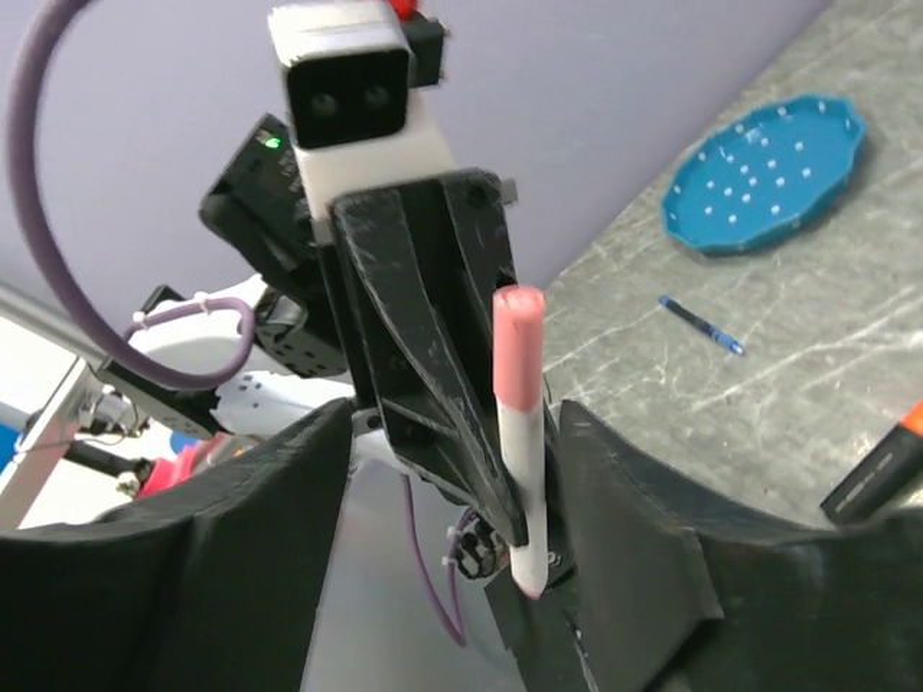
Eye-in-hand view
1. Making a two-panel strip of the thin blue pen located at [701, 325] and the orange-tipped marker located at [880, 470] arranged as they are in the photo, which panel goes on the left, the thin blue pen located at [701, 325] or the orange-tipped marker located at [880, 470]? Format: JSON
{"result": "the thin blue pen"}
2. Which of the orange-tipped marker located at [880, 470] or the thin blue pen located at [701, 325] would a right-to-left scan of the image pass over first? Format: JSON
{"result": "the orange-tipped marker"}
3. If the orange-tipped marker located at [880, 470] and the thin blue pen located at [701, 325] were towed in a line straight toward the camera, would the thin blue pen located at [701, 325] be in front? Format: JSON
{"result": "no"}
